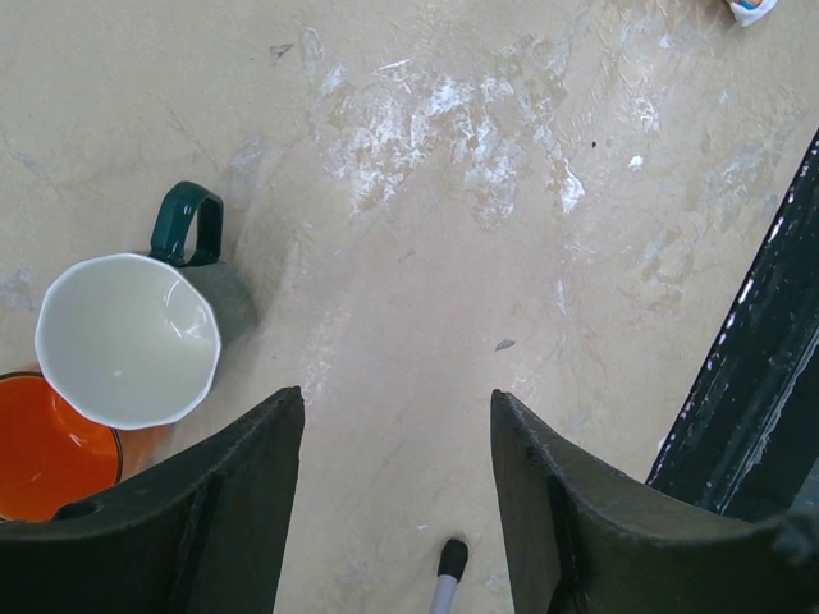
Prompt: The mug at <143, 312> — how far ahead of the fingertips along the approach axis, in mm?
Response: About 118 millimetres

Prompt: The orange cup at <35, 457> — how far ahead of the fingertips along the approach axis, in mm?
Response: About 72 millimetres

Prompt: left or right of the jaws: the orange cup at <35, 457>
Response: Left

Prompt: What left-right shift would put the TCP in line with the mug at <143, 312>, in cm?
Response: Left: 14.5 centimetres

